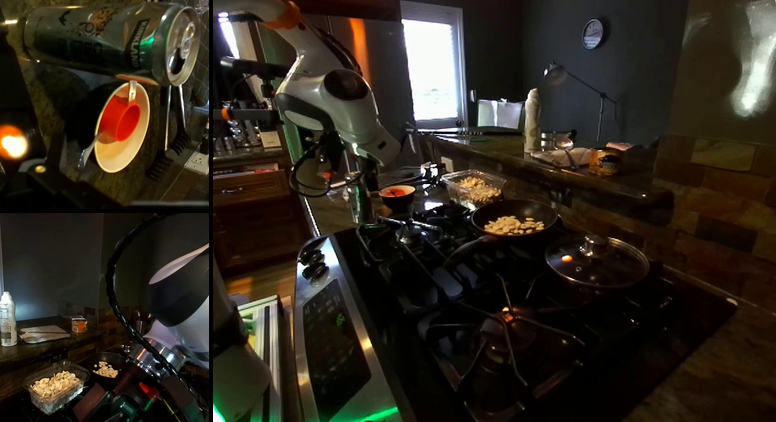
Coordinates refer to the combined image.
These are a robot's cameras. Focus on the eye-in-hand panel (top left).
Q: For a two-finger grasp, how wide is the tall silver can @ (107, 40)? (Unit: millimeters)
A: 54 mm
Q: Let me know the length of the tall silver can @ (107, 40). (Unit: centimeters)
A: 15.9 cm
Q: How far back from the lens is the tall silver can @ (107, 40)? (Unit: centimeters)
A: 19.5 cm
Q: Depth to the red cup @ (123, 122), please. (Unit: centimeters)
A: 33.6 cm
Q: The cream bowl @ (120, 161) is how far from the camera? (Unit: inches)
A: 13.4 in
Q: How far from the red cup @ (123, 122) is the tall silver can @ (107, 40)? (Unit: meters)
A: 0.159 m
